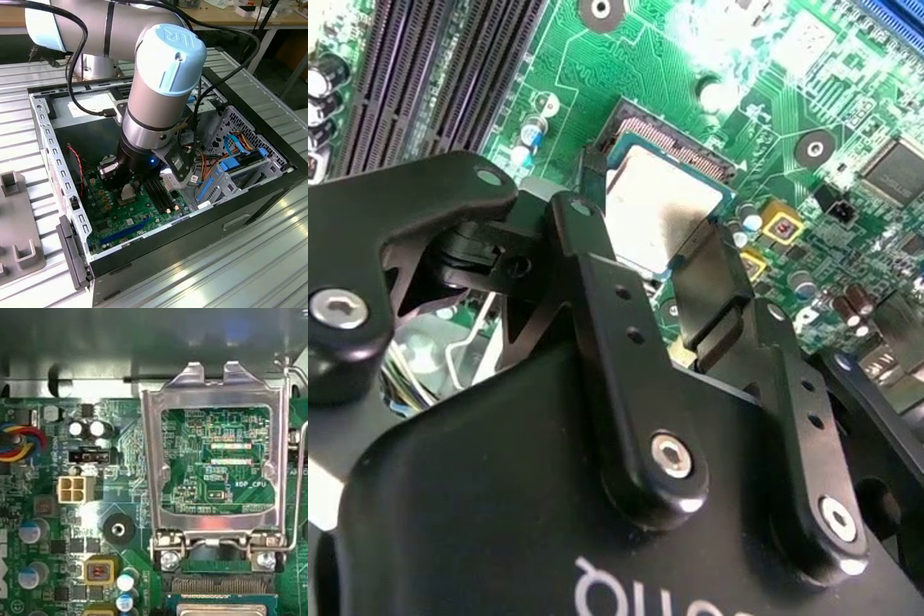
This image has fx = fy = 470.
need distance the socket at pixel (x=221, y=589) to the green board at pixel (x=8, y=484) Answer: ~89 millimetres
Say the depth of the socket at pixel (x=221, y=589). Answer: ~171 millimetres
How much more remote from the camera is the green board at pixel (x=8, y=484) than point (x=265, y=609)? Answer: ~28 millimetres
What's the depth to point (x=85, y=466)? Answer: ~179 millimetres
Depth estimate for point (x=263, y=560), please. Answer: ~169 millimetres
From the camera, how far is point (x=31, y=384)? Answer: ~190 millimetres
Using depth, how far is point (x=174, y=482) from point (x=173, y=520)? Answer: ~14 millimetres
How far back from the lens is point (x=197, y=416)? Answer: ~175 millimetres
